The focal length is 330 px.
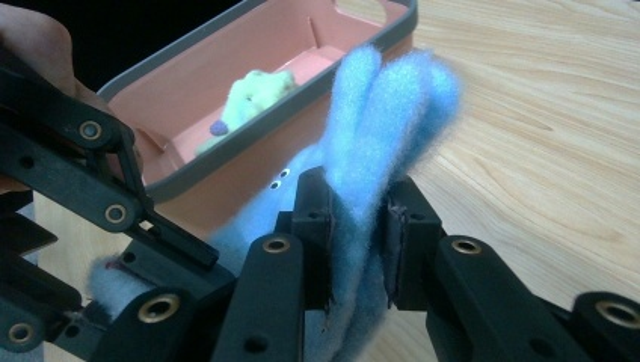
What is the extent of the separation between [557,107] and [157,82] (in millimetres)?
372

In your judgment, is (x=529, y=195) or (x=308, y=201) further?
(x=529, y=195)

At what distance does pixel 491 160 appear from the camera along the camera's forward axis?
0.248 meters

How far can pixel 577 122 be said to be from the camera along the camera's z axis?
247 mm

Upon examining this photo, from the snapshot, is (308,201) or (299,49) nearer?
(308,201)

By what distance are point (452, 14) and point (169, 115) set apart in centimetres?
34.5

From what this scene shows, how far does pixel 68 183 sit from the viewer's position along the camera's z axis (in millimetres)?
70

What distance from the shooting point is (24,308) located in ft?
0.277

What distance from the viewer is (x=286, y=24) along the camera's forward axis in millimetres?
386

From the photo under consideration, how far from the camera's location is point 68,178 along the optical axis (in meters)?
0.070

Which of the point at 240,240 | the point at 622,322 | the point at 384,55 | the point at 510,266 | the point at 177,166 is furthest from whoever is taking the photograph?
the point at 177,166

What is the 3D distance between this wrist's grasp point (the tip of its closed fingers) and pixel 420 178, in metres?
0.160

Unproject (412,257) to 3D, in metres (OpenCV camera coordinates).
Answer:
(0.022, 0.017, 0.076)

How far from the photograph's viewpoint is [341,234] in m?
0.088

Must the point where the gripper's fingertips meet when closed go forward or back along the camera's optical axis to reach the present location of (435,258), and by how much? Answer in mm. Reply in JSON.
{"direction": "back", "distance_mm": 40}

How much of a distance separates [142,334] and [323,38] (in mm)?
405

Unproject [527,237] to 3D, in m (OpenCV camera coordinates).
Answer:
(0.133, 0.035, 0.207)

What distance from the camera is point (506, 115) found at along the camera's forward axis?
0.270 metres

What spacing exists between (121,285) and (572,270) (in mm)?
226

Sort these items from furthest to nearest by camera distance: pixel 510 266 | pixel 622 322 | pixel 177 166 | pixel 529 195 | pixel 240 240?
pixel 177 166 > pixel 529 195 > pixel 510 266 > pixel 240 240 > pixel 622 322

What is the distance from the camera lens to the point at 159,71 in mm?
338

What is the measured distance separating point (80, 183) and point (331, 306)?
0.065 m

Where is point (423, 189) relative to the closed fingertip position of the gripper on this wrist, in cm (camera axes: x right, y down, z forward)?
(7.1, -0.3, 13.7)

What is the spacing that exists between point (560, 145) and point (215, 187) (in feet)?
0.828

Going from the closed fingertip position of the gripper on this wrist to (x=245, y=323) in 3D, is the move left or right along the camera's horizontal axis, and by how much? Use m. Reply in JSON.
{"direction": "left", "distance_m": 0.020}

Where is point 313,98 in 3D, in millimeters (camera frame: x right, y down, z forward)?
(-4, -58, 228)
